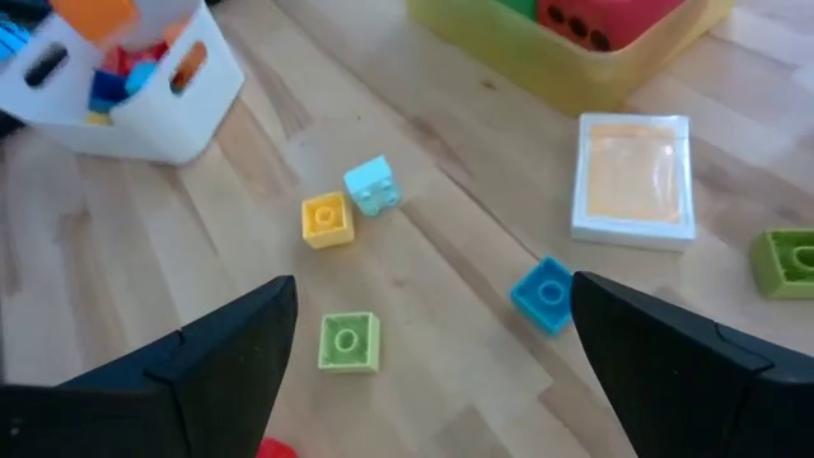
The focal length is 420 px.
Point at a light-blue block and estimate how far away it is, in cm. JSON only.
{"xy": [370, 187], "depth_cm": 28.7}
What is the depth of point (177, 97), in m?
0.35
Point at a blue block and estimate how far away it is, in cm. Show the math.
Pixel: (544, 295)
Opposite edges: (528, 318), (570, 275)
Size in pixels = sqrt((570 - 528)^2 + (318 - 275)^2) = 60 px
Real size ≈ 3.4 cm
Depth = focal length * real size / size in pixels = 420 * 3.4 / 60 = 23.8 cm
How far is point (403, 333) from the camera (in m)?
0.26
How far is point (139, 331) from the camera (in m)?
0.31
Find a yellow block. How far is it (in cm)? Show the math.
Pixel: (326, 219)
Opposite edges: (321, 195), (331, 246)
Size in pixels = sqrt((331 - 321)^2 + (246 - 195)^2) = 52 px
Real size ≈ 3.8 cm
Depth = focal length * real size / size in pixels = 420 * 3.8 / 52 = 30.7 cm
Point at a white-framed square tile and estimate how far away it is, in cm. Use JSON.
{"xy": [635, 177], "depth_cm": 25.5}
